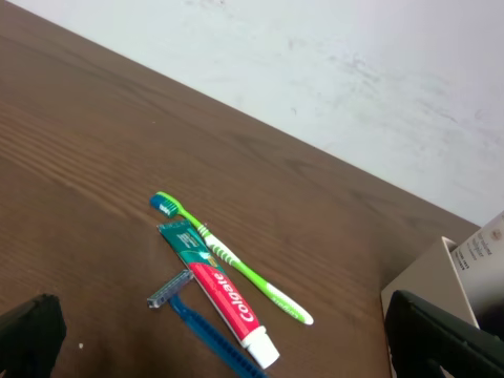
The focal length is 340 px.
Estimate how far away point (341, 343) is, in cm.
29.4
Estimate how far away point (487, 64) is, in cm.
47.5
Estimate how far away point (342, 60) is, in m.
0.52
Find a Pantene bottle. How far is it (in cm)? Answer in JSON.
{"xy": [500, 258], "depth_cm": 25.3}
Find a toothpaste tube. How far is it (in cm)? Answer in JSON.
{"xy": [177, 231], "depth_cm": 30.8}
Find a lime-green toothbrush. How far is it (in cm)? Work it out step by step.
Location: (164, 201)
Edges: (155, 195), (313, 321)
Span in the image = sqrt((313 - 155)**2 + (321 - 195)**2) = 202 px
Real span ~ 18.6 cm
Depth = focal length * real span / span in the image = 340 * 18.6 / 202 = 31.3 cm
